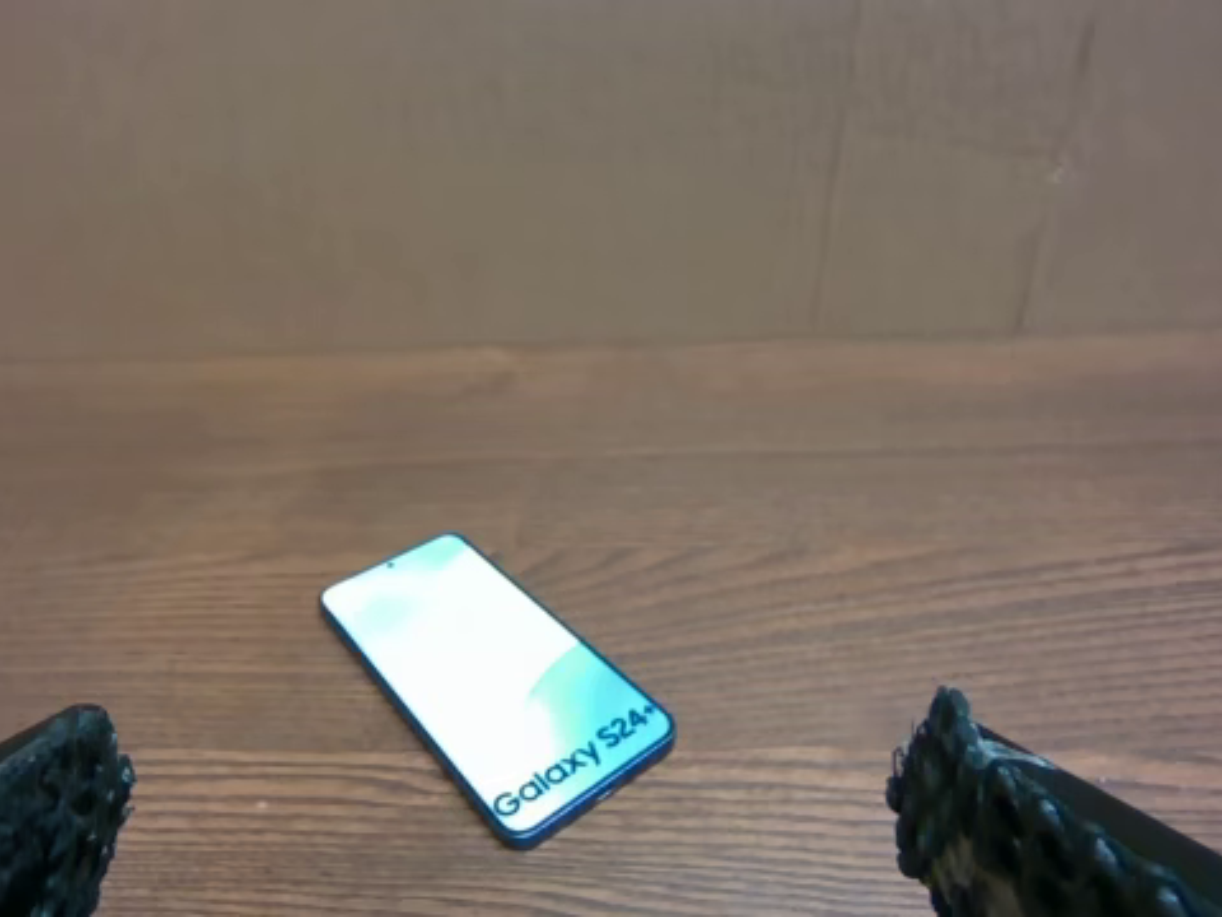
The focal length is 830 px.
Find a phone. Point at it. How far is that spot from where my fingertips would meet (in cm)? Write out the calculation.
Where the fingertips would meet: at (519, 752), depth ~ 9.5 cm
Phone: at (538, 724), depth ~ 30.0 cm
Forward = object depth - fingertip depth = 30.0 - 9.5 = 20.5 cm
Right of the fingertips ~ 0.5 cm
Down from the fingertips ~ 6.2 cm
Distance = sqrt(forward**2 + right**2 + down**2) = sqrt(20.5**2 + 0.5**2 + 6.2**2) = 21.4 cm
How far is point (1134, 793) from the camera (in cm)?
27.1
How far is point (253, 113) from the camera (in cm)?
55.4
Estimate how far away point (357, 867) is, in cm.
26.5
